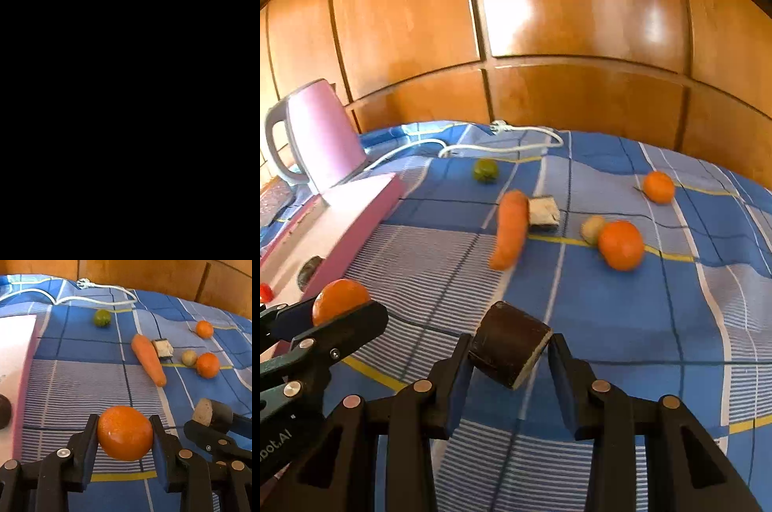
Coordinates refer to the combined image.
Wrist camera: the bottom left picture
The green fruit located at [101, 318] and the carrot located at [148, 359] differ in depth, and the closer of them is the carrot.
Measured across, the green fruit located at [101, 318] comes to 3 centimetres.
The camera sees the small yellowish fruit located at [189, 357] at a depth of 26 centimetres.
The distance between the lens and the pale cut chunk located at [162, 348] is 25 centimetres.
